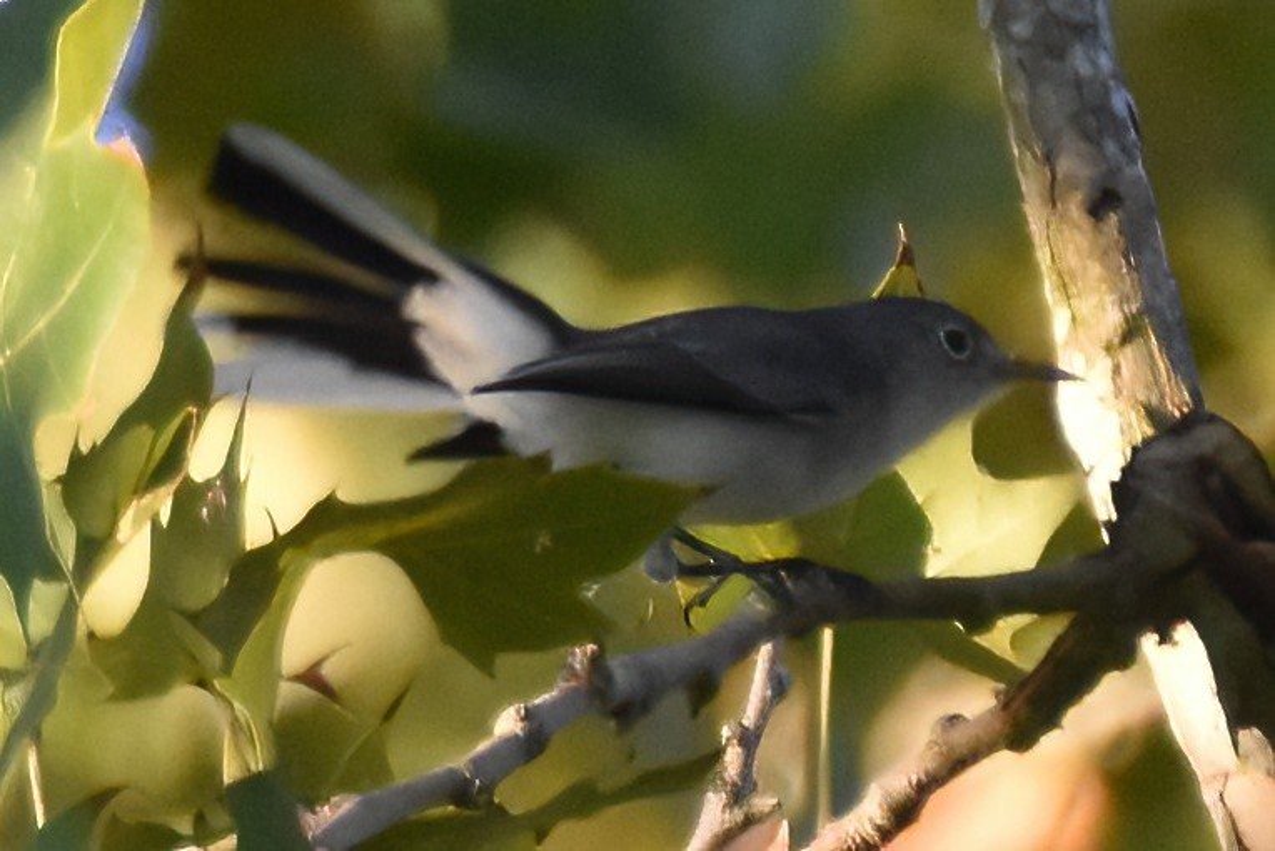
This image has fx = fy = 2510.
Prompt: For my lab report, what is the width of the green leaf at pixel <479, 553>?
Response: around 2.5 centimeters

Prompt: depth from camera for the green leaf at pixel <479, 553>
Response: around 31.3 centimeters

